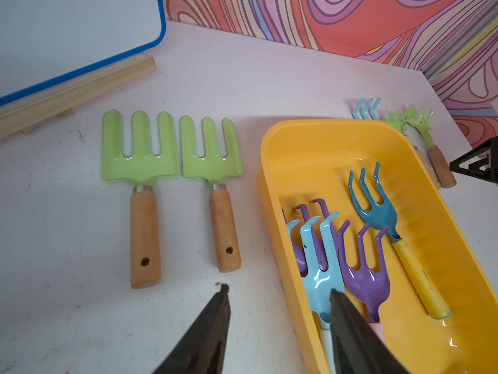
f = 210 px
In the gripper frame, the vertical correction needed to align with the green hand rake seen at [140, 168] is 0.3 centimeters up.
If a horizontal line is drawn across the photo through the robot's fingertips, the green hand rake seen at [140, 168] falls above it.
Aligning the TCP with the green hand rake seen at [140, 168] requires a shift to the left.
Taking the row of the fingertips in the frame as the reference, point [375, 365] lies below it.
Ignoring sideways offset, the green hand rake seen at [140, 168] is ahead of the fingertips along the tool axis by 14.4 centimeters.
